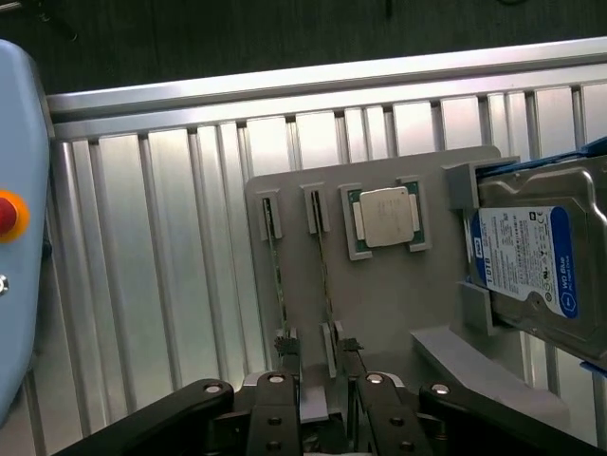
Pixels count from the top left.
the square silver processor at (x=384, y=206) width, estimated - 38 mm
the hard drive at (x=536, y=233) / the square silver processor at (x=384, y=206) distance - 105 mm
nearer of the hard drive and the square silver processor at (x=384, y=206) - the hard drive
